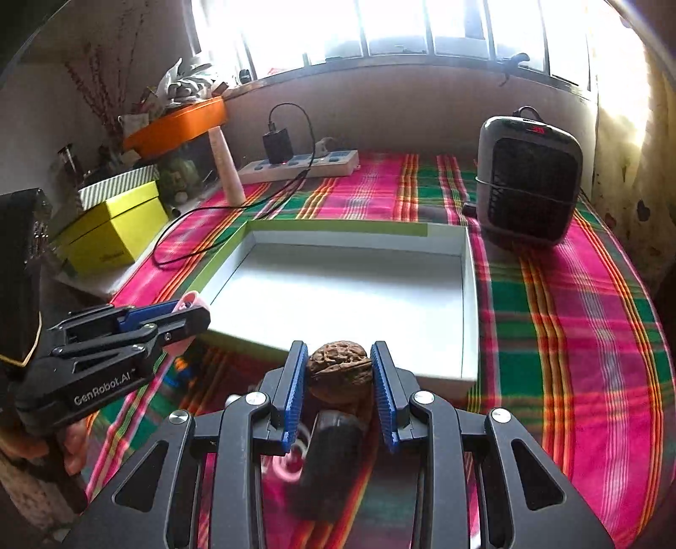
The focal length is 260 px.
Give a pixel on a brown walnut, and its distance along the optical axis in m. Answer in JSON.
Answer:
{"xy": [340, 371], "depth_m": 0.102}

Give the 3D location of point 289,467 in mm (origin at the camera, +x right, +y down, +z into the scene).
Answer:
(-27, 106, 121)

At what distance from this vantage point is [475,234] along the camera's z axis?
260 mm

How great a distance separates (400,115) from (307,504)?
0.614 meters

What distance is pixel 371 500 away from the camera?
11.1 cm

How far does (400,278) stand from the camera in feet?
0.751

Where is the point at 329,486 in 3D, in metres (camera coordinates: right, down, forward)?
(-0.003, 0.104, 0.103)

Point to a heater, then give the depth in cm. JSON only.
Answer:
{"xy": [528, 182], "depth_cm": 18.6}

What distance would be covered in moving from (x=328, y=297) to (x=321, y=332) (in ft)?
0.117

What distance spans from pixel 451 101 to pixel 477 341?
0.515 meters

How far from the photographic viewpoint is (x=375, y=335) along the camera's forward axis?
19.4cm

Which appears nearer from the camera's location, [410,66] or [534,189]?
[534,189]

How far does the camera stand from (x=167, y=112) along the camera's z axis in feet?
1.227

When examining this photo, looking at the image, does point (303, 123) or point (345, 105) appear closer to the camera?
point (345, 105)

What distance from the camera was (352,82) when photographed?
43.6 centimetres

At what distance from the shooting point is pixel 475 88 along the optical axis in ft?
1.191

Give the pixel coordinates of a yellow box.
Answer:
[114, 227]

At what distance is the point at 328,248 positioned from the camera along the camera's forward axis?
27.6cm

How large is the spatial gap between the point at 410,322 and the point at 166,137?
584 millimetres
